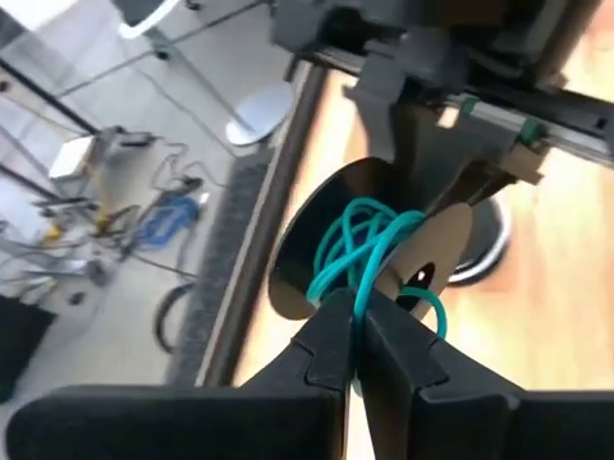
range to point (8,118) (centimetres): 266
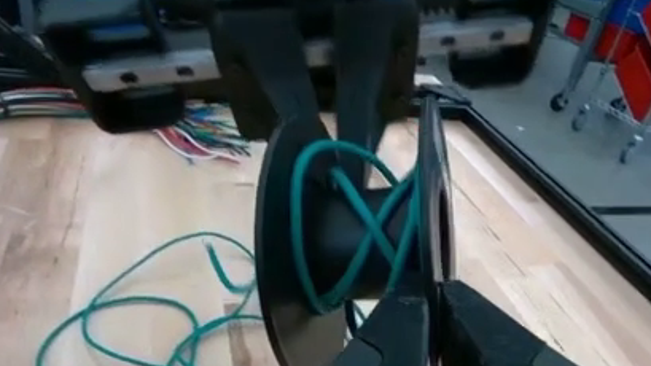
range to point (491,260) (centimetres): 44
